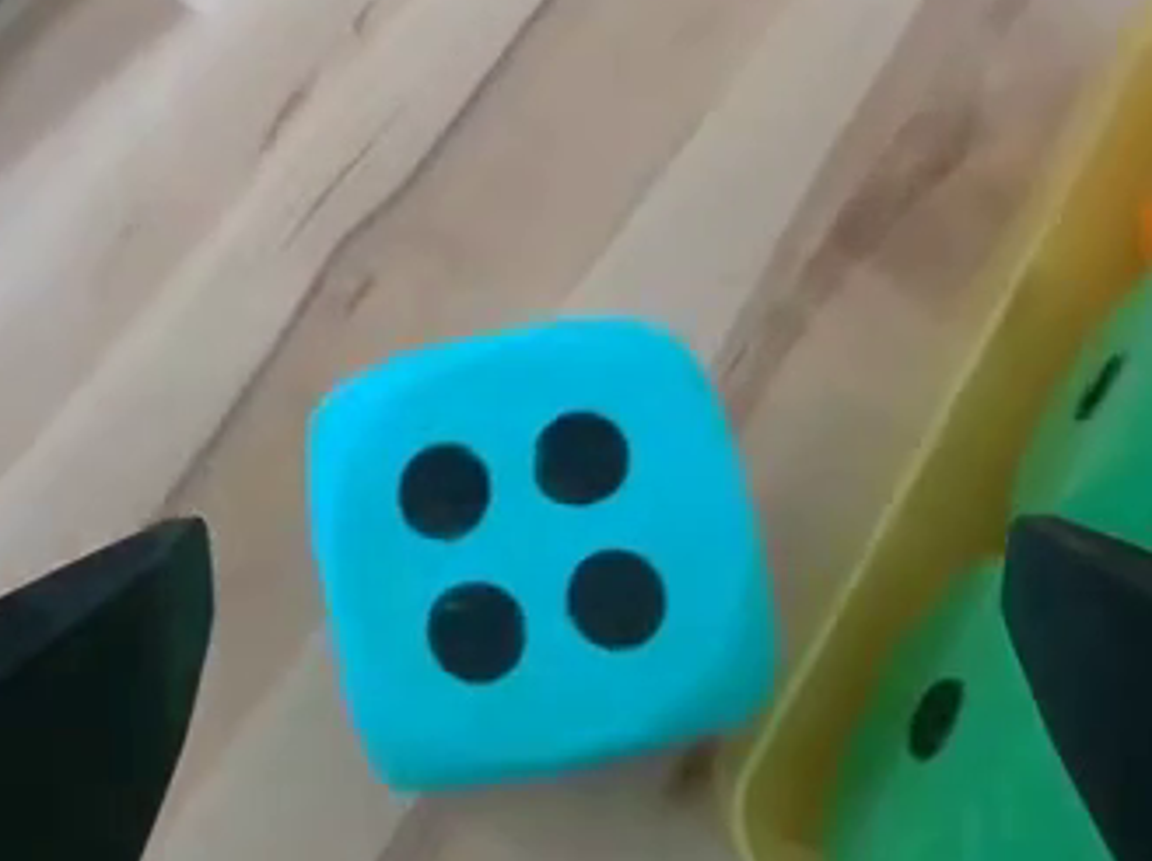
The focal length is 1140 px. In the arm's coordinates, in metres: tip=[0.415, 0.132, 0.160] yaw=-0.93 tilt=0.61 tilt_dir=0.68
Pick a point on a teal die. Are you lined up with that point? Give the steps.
Teal die: at (537, 526)
Spot straight below the gripper: (584, 609)
Error right in the image: about -0.008 m
Error up in the image: about 0.015 m
Image right, in the arm's axes = (cos(yaw), sin(yaw)) = (cos(-0.93), sin(-0.93)) = (0.598, -0.802)
Image up, in the arm's axes = (-sin(yaw), cos(yaw)) = (0.802, 0.598)
Move = error right * image right + error up * image up = -0.008 * (0.598, -0.802) + 0.015 * (0.802, 0.598) = (0.007, 0.015) m
New position = tip + move = (0.415, 0.132) + (0.007, 0.015) = (0.422, 0.147) m
Distance to move = sqrt(0.007^2 + 0.015^2) = 0.017 m
Lined up (within 0.02 m)? 0.017 < 0.02, so yes
